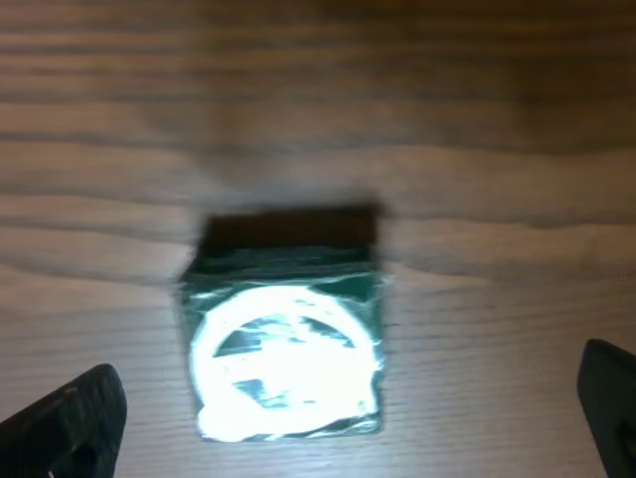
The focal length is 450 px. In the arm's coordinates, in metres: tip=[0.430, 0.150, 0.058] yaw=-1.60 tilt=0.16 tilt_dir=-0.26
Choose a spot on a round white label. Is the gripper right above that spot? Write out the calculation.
Round white label: pixel (286, 347)
Going straight down, the gripper lands at: (332, 305)
Offset right in the picture ≈ -0.014 m
Offset up in the picture ≈ -0.013 m
Picture right, in the arm's axes = (cos(yaw), sin(yaw)) = (cos(-1.60), sin(-1.60)) = (-0.029, -1.000)
Picture up, in the arm's axes = (-sin(yaw), cos(yaw)) = (1.000, -0.029)
Move = offset right × picture right + offset up × picture up = -0.014 × (-0.029, -1.000) + (-0.013) × (1.000, -0.029) = (-0.013, 0.014) m
Goal = tip + move = (0.430, 0.150) + (-0.013, 0.014) = (0.417, 0.164) m
Length of the move = √((-0.013)² + 0.014²) = 0.019 m
Lined up (within 0.02 m)? 0.019 < 0.02, so yes
